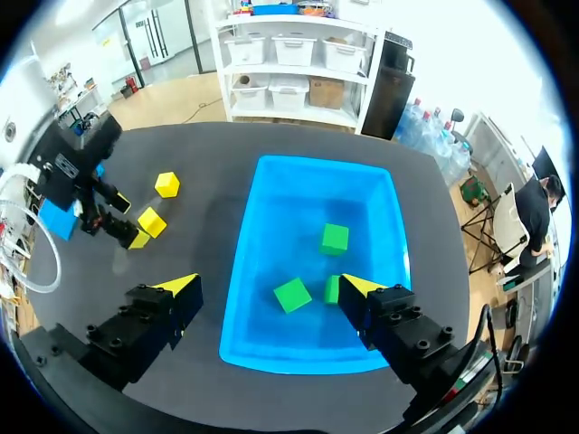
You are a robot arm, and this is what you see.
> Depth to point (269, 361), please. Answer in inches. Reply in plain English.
The range from the camera to point (269, 361) is 4.6 inches.
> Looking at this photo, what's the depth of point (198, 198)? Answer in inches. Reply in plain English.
Looking through the camera, point (198, 198) is about 11.4 inches away.
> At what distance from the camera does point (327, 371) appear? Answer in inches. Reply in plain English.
From the lens, point (327, 371) is about 4.3 inches away.
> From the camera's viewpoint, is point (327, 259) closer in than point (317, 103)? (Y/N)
Y
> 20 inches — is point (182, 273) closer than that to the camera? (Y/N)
Y
